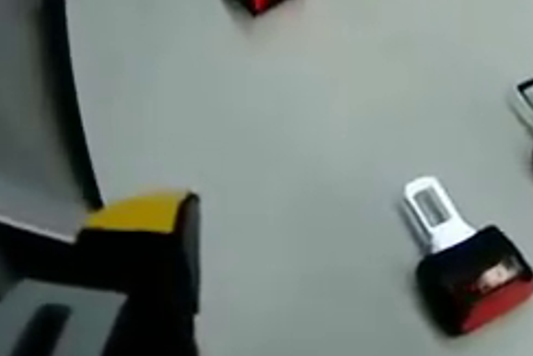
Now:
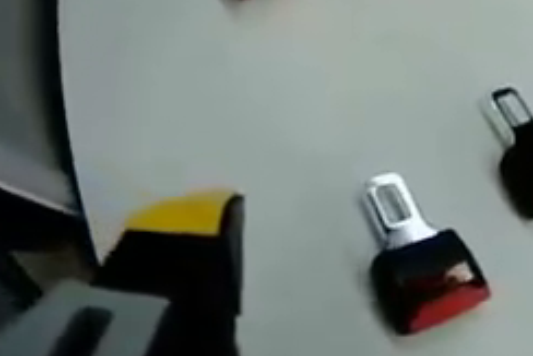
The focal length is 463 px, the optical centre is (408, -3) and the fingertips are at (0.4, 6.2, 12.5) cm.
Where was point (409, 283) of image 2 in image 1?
[457, 285]
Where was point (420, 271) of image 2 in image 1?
[466, 272]
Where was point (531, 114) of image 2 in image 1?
out of view
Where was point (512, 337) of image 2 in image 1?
out of view
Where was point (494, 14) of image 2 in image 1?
[509, 8]
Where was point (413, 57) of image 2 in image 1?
[434, 58]
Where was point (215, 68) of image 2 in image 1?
[234, 87]
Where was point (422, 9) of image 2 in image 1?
[437, 10]
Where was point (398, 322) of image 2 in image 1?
[449, 324]
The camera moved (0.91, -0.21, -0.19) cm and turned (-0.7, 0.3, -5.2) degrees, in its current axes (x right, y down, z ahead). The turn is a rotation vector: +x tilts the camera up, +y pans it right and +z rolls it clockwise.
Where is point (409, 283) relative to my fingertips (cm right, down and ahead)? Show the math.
In image 1: (457, 285)
Lens distortion: too large to triangulate
Depth by eye ≈ 18.9 cm
Right of the camera ≈ 0.0 cm
Down from the camera ≈ 13.5 cm
Offset = (right, down, depth) − fingertips = (0.0, 13.5, 18.9) − (0.4, 6.2, 12.5) = (-0.4, 7.3, 6.4) cm
Between the fingers? no
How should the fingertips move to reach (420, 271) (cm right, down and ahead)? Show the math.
In image 1: (466, 272)
Lens distortion: too large to triangulate
Depth by eye ≈ 19.3 cm
Right of the camera ≈ 0.6 cm
Down from the camera ≈ 13.1 cm
Offset = (right, down, depth) − fingertips = (0.6, 13.1, 19.3) − (0.4, 6.2, 12.5) = (0.2, 6.9, 6.8) cm
Between the fingers? no
